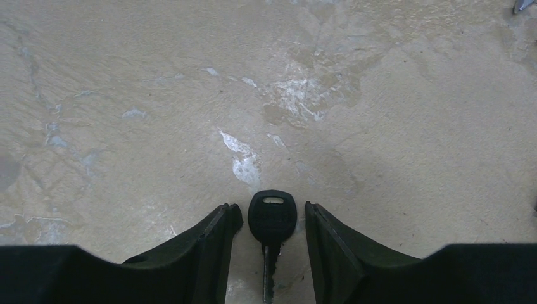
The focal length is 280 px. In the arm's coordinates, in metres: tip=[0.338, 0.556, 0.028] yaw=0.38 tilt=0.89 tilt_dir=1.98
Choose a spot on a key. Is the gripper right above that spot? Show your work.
Key: at (273, 206)
Where the gripper would land: (270, 204)
Error right in the picture ≈ 0.001 m
Error up in the picture ≈ -0.002 m
Picture right, in the arm's axes = (cos(yaw), sin(yaw)) = (cos(0.38), sin(0.38)) = (0.929, 0.371)
Picture up, in the arm's axes = (-sin(yaw), cos(yaw)) = (-0.371, 0.929)
Move = error right * picture right + error up * picture up = 0.001 * (0.929, 0.371) + (-0.002) * (-0.371, 0.929) = (0.002, -0.001) m
Goal = tip + move = (0.338, 0.556) + (0.002, -0.001) = (0.340, 0.555) m
Length of the move = sqrt(0.002^2 + (-0.001)^2) = 0.002 m
Lined up (within 0.02 m)? 0.002 < 0.02, so yes
